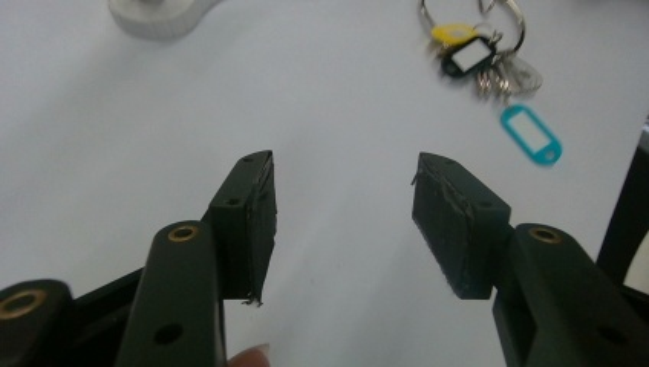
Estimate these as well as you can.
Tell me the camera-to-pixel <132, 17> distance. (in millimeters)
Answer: About 209 millimetres
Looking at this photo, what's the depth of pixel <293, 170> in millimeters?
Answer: About 199 millimetres
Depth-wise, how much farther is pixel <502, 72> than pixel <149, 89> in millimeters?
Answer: About 34 millimetres
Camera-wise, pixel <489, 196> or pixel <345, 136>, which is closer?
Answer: Pixel <489, 196>
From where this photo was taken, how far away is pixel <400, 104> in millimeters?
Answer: About 226 millimetres
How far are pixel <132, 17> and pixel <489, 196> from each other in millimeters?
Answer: About 233 millimetres
